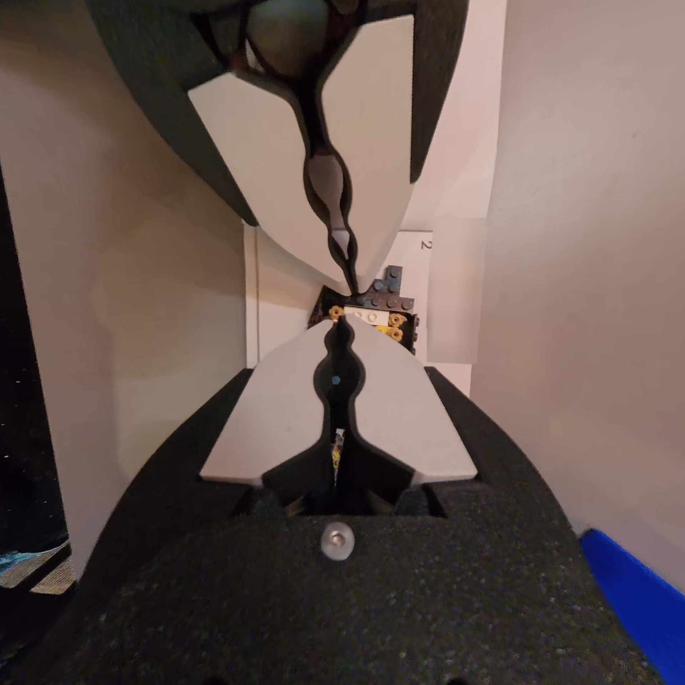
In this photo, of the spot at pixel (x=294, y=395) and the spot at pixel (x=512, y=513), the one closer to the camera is the spot at pixel (x=512, y=513).
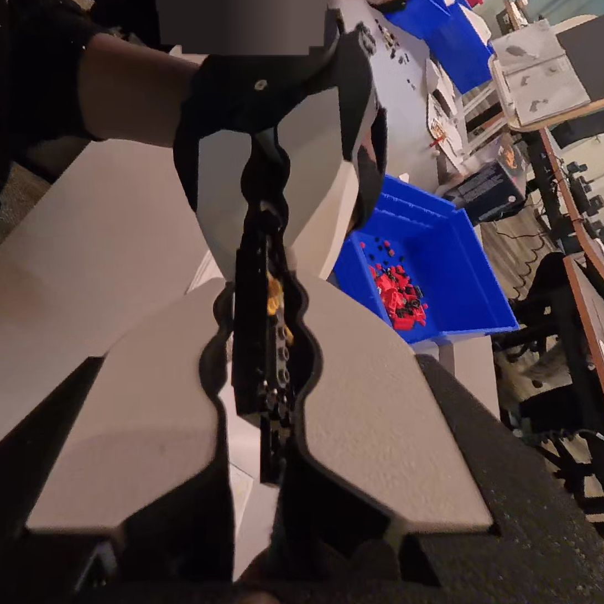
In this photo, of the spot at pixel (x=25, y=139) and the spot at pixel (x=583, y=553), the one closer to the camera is the spot at pixel (x=583, y=553).
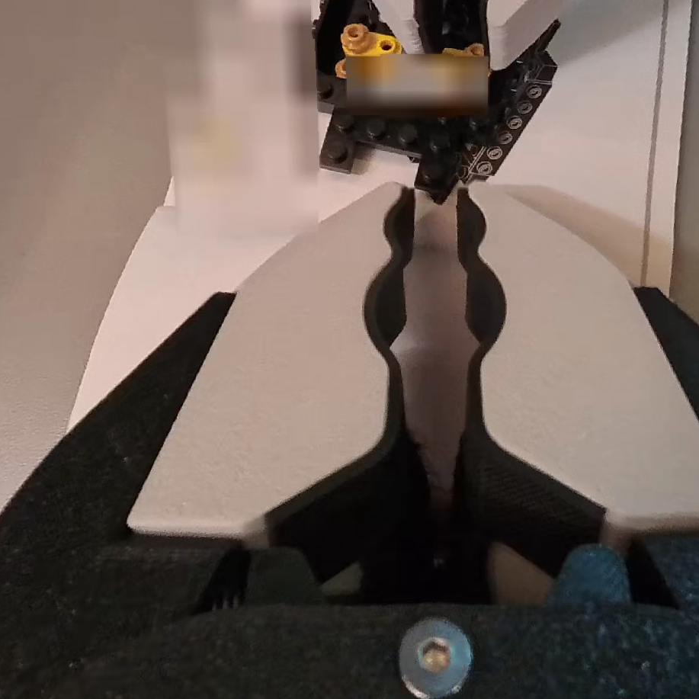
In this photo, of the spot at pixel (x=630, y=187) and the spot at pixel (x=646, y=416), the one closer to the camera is the spot at pixel (x=646, y=416).
